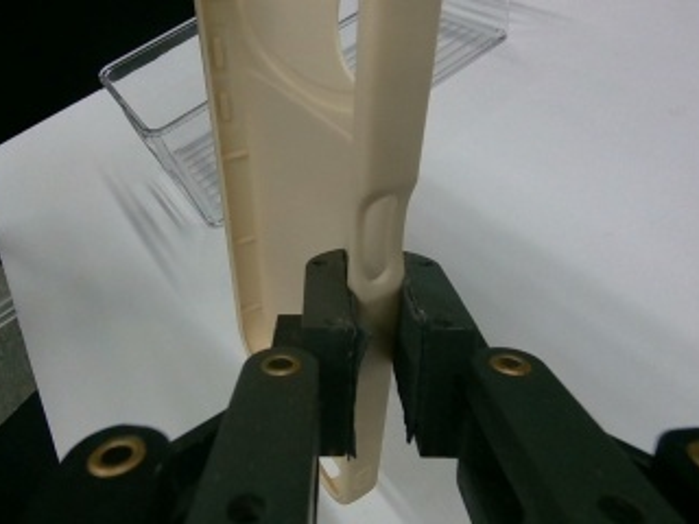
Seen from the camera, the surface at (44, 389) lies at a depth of 23.8 cm.
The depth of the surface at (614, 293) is 20.6 cm.
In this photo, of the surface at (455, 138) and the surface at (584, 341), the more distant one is the surface at (455, 138).
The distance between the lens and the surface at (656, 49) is 29.9 cm.
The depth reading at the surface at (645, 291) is 20.4 cm.
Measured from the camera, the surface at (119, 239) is 29.6 cm away.
